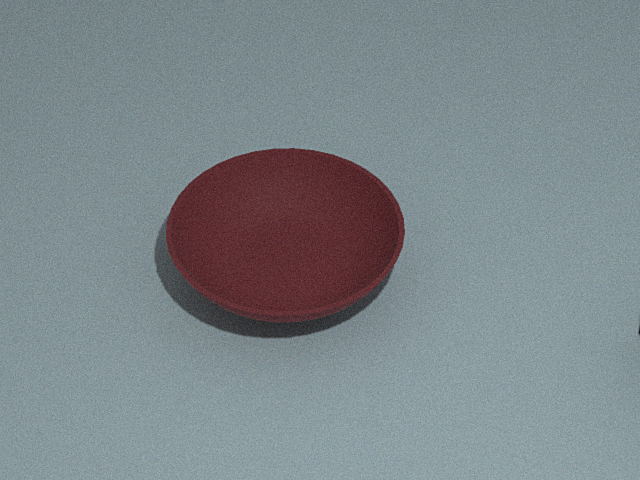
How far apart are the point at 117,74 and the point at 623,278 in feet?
1.116

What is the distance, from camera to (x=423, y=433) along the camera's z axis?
0.840 metres

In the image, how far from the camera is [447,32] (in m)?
1.071

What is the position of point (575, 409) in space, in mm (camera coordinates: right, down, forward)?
(129, 86, 851)

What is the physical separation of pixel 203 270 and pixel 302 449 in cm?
12.5

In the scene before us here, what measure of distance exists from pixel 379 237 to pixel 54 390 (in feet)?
0.635

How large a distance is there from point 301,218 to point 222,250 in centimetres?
5.0

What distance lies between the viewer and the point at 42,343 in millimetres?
884

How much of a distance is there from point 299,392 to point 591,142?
0.258m

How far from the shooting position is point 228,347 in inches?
34.70

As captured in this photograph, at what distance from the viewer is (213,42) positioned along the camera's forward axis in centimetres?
106.4

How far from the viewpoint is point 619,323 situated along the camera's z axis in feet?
2.929

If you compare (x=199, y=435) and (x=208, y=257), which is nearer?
(x=199, y=435)

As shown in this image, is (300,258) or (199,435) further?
(300,258)

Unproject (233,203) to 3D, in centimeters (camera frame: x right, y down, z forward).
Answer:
(-4.8, -2.0, 93.9)

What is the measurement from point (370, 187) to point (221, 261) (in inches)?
3.61

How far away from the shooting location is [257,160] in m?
0.941

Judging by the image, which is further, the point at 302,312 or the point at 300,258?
the point at 300,258

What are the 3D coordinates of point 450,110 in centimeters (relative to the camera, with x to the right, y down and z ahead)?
(7.9, -7.8, 101.6)

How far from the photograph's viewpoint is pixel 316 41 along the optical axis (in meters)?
1.064

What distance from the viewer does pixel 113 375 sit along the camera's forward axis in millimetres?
868
